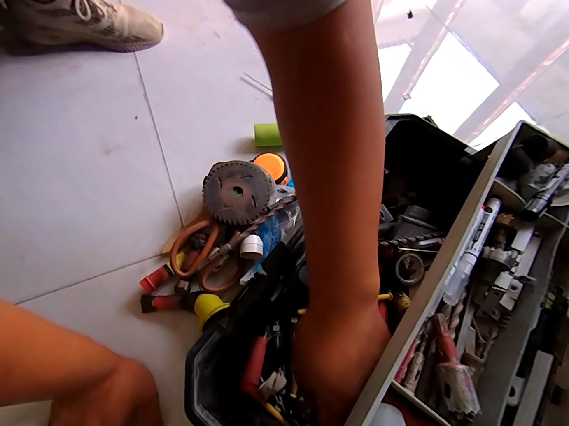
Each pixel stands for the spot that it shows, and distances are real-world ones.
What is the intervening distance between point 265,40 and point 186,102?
427mm

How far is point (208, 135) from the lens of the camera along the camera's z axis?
0.545 meters

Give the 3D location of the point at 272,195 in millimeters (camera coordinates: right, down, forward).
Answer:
(-19, -28, 434)

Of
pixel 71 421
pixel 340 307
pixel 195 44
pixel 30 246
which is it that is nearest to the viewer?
pixel 340 307

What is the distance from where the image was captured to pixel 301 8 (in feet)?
0.593

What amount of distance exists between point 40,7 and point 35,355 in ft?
2.099

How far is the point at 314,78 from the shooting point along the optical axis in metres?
0.203

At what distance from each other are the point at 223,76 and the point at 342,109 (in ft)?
1.613

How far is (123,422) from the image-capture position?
0.312 meters

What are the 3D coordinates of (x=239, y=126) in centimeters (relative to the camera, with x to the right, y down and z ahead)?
(-9.4, -17.8, 54.7)

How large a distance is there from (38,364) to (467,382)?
37.2cm

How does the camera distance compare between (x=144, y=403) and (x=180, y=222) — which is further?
(x=180, y=222)

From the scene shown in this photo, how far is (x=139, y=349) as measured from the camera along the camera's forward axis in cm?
37.4

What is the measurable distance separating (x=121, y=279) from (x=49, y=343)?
147 mm

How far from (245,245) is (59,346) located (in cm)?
22.8

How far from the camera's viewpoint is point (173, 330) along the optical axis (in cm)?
39.8

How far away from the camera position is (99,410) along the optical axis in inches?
12.17

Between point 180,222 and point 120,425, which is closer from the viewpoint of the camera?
point 120,425

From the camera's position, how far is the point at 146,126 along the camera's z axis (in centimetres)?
53.5

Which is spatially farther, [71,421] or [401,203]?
[401,203]

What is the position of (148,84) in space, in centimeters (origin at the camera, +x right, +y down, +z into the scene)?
(-29.6, -27.8, 57.5)

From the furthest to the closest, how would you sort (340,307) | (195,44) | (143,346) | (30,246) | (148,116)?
1. (195,44)
2. (148,116)
3. (30,246)
4. (143,346)
5. (340,307)

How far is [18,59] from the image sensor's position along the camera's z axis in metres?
0.553
